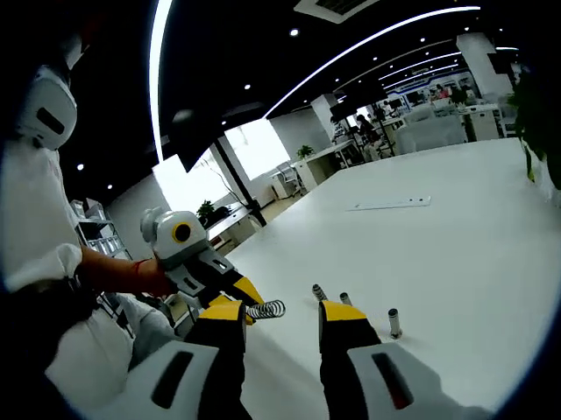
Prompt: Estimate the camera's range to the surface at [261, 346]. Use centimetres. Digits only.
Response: 26.8

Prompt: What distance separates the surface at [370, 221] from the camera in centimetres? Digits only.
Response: 46.6

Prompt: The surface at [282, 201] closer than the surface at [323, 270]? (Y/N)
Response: N.

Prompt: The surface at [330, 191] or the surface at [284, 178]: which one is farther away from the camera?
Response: surface at [284, 178]

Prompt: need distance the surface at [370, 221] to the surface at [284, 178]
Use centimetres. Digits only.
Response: 445.7

